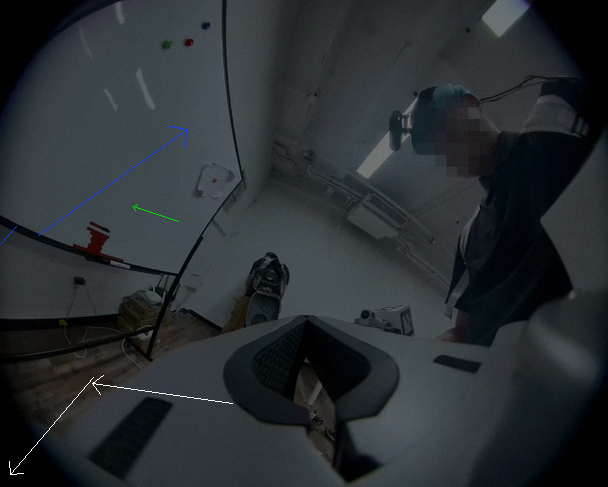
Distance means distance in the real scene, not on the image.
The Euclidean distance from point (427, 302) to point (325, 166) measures 14.0 ft.
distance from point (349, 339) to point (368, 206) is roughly 9.0 ft
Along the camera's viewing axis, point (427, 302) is 10.0 ft out.
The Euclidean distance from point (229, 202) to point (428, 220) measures 11.8 ft.
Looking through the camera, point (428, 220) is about 7.6 ft away.
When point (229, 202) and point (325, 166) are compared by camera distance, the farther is point (325, 166).
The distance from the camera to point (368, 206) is 8.1 ft.
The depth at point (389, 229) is 8.4 ft.
